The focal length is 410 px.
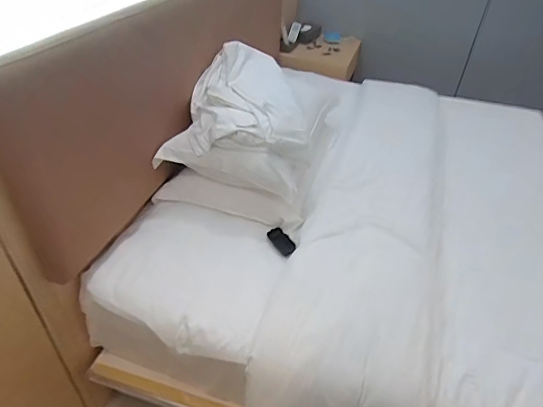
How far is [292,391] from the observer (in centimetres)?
94.6

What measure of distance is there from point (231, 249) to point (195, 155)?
31.0 centimetres

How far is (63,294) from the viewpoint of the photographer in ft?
3.49

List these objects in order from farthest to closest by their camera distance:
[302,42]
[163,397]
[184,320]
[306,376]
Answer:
[302,42]
[163,397]
[184,320]
[306,376]

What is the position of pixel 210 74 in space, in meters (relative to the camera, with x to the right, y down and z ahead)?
(-0.222, -0.466, 1.483)

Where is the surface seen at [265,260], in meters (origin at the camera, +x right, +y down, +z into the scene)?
(-0.016, 0.165, 1.183)

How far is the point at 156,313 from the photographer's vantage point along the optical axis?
1.05 meters

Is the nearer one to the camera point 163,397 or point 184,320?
point 184,320

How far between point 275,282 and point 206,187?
1.243 feet

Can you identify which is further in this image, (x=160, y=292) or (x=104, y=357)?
(x=104, y=357)

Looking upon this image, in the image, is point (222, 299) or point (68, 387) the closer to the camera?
point (222, 299)

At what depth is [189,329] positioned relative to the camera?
1.03 metres

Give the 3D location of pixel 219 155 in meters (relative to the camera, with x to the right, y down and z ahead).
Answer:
(-0.159, -0.145, 1.246)

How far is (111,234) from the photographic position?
119.8 cm

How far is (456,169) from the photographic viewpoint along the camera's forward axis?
1.95 m

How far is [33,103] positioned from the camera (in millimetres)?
1032

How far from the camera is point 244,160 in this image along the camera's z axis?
1.24 meters

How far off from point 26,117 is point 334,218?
2.900 feet

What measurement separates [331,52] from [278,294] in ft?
6.20

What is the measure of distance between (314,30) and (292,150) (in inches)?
67.64

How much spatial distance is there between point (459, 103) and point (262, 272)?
5.003ft

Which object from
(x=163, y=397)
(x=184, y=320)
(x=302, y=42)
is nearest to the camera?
(x=184, y=320)

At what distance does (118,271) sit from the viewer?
108.8 cm
